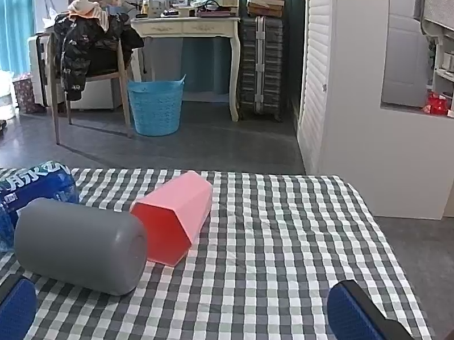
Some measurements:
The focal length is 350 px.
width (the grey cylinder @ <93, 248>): 7 cm
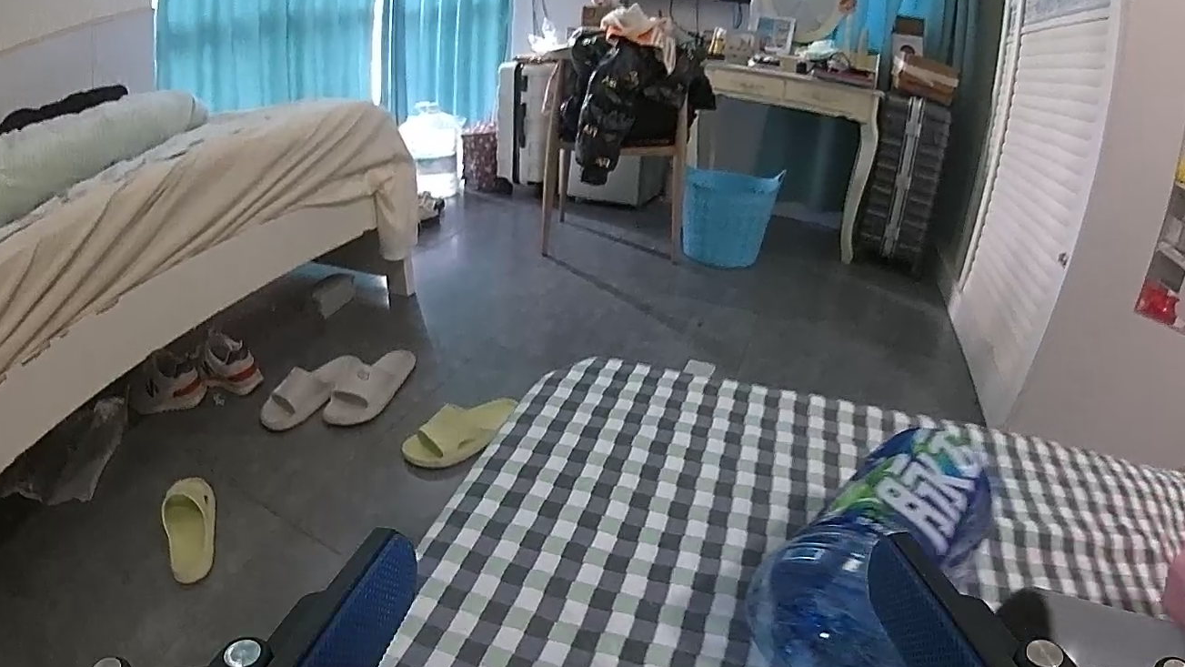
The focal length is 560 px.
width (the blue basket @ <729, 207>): 30 cm
